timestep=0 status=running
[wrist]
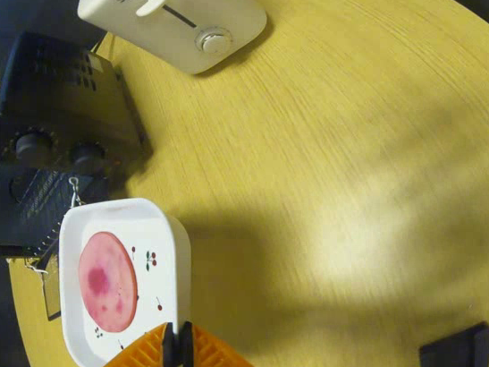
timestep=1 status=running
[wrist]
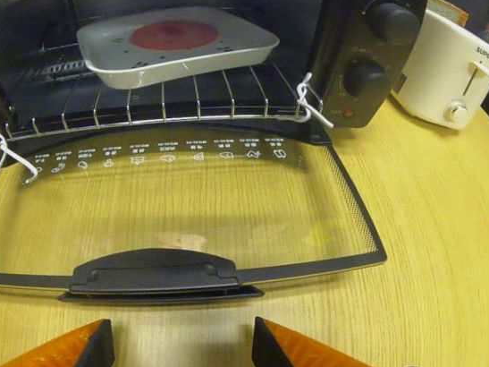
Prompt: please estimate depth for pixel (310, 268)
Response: It's 147 mm away.

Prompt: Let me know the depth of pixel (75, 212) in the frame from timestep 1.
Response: The camera is 176 mm from pixel (75, 212) in the frame from timestep 1.

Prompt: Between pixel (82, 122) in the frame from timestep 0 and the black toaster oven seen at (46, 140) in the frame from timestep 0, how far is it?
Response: It comes to 42 mm.

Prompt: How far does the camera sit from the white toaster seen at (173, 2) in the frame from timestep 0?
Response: It's about 207 mm away.

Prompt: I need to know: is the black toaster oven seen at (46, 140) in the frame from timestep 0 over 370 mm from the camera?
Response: no

